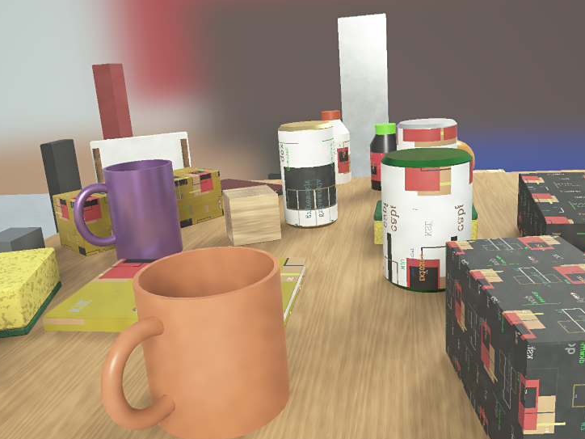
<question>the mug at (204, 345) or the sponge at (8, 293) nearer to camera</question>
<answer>the mug</answer>
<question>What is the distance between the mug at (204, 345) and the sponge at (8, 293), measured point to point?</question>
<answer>approximately 22.4 centimeters</answer>
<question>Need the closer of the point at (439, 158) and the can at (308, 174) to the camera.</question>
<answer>the point at (439, 158)</answer>
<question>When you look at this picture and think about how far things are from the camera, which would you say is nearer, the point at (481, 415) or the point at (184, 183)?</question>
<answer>the point at (481, 415)</answer>
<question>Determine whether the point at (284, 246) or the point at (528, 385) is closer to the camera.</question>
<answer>the point at (528, 385)</answer>
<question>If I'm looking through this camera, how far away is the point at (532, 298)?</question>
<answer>approximately 24.8 centimeters</answer>
